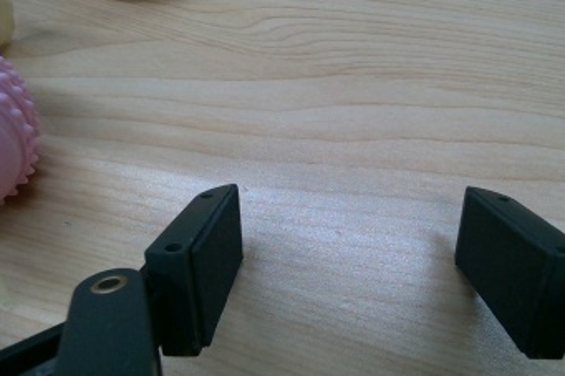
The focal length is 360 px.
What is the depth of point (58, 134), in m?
0.12
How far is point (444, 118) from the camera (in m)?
0.13
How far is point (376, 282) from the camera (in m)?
0.10
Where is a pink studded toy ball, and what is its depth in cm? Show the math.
Pixel: (2, 113)
Edge pixels: (4, 60), (4, 197)
Size in the image = 197 - 60 = 137 px
Physical size ≈ 3.8 cm
Depth = focal length · physical size / size in the image = 360 · 3.8 / 137 = 10.0 cm
